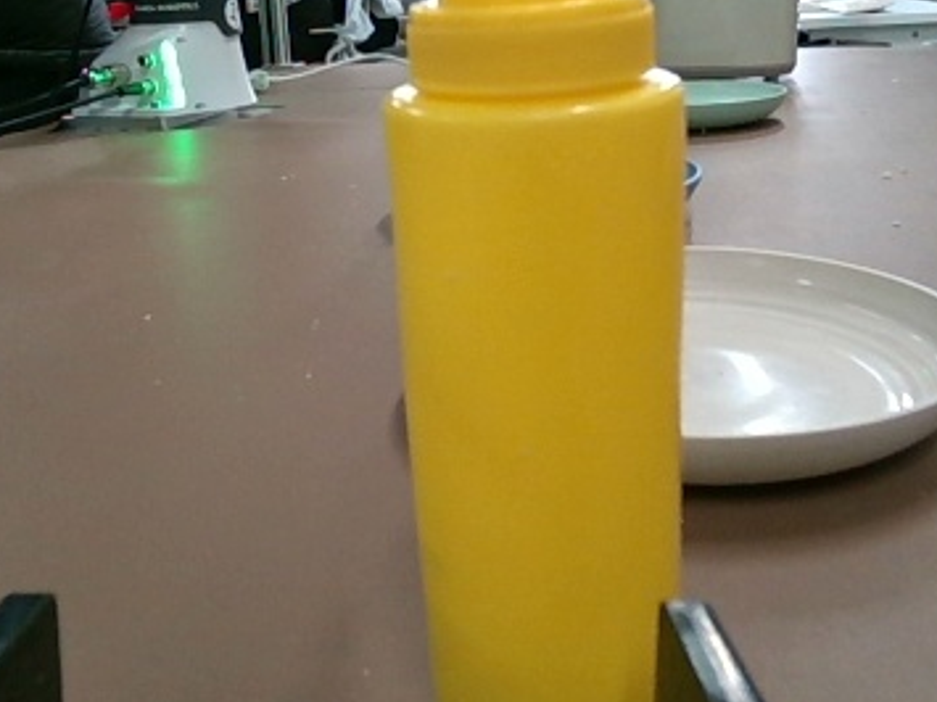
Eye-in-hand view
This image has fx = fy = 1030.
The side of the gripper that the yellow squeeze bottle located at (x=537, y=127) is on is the right.
